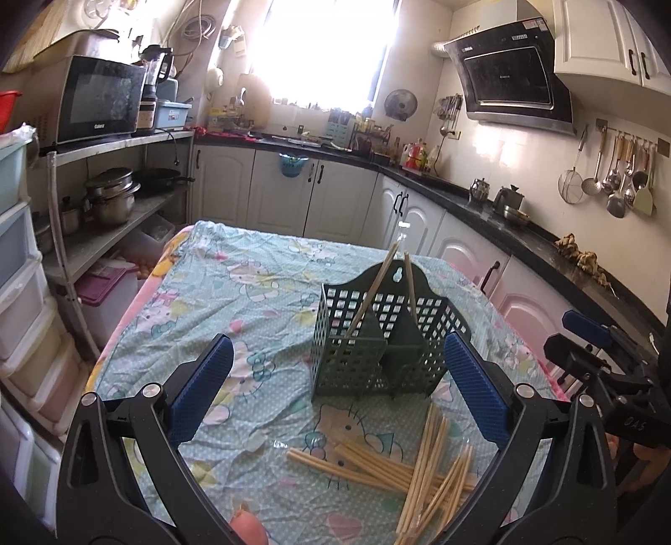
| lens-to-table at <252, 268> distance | 19.2 in |
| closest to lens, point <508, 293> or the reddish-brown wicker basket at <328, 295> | Not in the image |
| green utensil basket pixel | <378, 348> |
